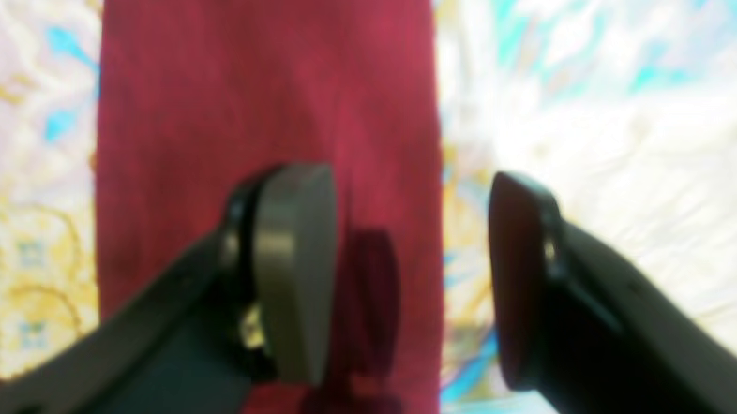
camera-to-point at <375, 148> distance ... 0.174 meters.
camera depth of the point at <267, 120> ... 0.180 meters.
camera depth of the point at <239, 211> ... 0.091 meters.
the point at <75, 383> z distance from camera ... 0.062 meters.
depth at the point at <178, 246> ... 0.178 meters.
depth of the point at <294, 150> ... 0.177 meters.
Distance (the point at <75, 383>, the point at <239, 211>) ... 0.037 meters.
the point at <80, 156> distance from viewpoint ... 0.189 meters.
